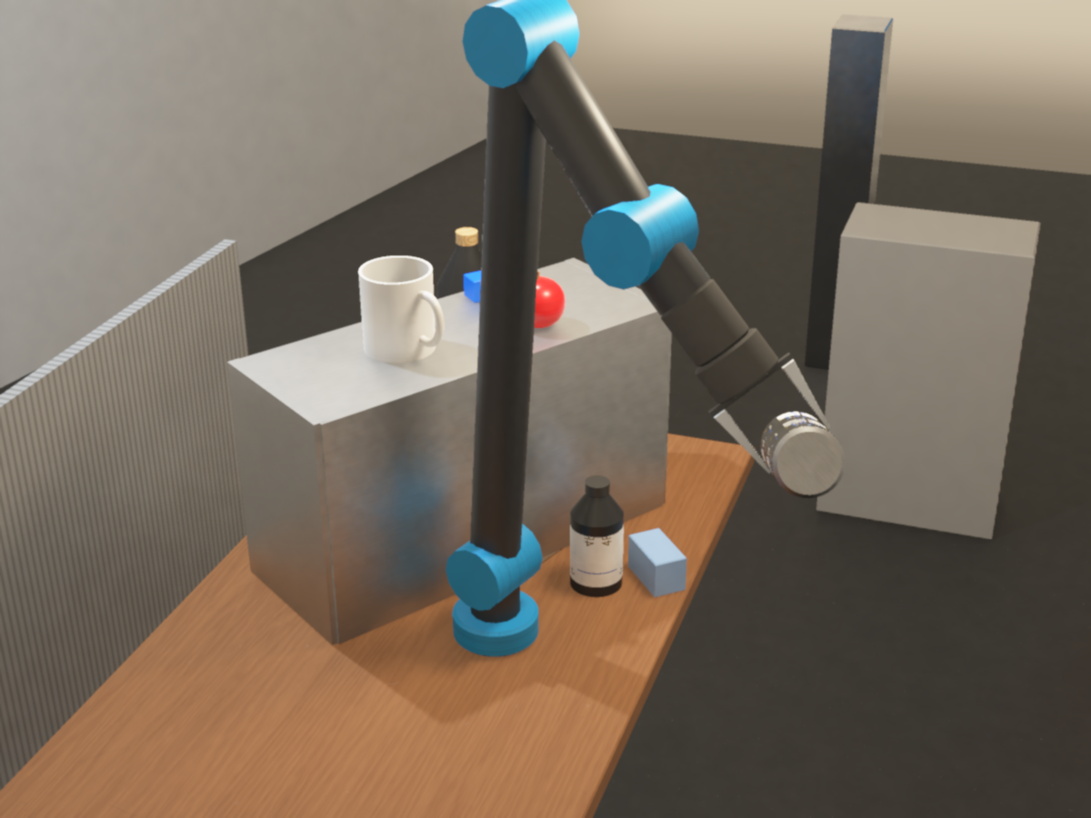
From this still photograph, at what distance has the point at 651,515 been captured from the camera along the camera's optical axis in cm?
205.0

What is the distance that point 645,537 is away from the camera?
6.276 ft

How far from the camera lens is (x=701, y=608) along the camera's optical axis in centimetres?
349.4

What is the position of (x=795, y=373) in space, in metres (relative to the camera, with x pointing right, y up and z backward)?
(0.233, 0.033, -1.436)

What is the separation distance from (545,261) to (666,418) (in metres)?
3.369

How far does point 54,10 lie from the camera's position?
4349 millimetres

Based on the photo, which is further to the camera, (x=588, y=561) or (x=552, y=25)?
(x=588, y=561)

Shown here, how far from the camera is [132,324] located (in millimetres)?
2126

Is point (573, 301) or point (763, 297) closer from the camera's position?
point (573, 301)

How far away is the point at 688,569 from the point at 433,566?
0.327 metres

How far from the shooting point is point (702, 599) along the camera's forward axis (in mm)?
3526

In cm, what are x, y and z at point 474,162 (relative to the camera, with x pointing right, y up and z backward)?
(-29.0, 100.5, -628.8)

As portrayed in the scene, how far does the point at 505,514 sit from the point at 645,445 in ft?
1.148

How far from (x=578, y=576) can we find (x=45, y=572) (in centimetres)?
70.8

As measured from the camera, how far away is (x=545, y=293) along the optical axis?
72.68 inches

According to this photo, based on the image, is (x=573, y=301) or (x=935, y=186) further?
(x=935, y=186)

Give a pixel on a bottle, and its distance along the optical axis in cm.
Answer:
[596, 541], 184.5 cm

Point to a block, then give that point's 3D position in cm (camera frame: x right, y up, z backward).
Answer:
(656,563), at (13.4, -18.6, -186.2)

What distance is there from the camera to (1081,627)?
11.230ft
